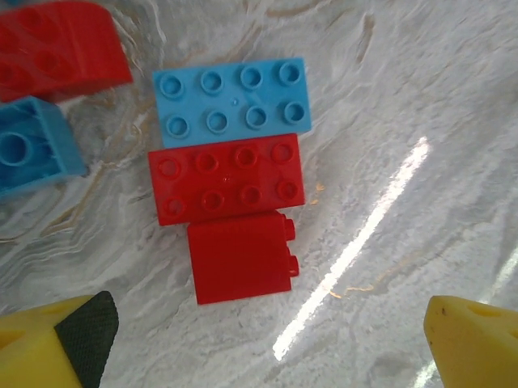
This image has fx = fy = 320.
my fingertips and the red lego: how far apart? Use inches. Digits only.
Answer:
2.4
